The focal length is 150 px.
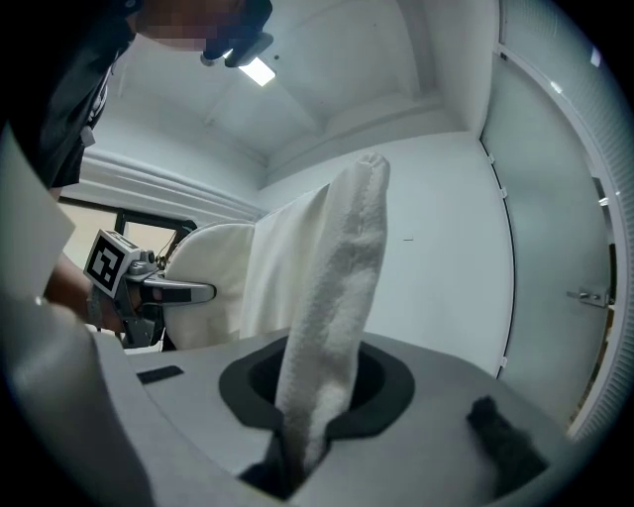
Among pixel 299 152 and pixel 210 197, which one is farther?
pixel 299 152

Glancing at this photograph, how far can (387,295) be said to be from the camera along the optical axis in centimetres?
129.7

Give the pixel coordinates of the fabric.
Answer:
[331, 297]

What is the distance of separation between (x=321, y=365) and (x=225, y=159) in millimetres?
2953

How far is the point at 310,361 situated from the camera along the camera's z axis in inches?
2.52

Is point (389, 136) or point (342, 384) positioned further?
point (389, 136)

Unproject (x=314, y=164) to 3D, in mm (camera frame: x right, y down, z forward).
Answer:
(-63, -1359, 2123)

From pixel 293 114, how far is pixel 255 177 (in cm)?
132.2

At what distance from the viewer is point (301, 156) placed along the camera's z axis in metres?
2.277

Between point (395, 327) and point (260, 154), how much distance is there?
3487 millimetres

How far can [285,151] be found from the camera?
8.143 ft

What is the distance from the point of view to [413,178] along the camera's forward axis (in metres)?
1.249

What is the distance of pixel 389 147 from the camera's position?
1.395m

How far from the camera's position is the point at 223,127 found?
178.5 centimetres

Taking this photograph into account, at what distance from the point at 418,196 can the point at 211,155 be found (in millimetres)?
2864

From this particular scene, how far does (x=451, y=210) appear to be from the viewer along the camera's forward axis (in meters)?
1.045

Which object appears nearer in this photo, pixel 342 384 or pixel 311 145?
pixel 342 384

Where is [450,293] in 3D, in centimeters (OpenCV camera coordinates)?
(111.1, 34.9, 99.7)
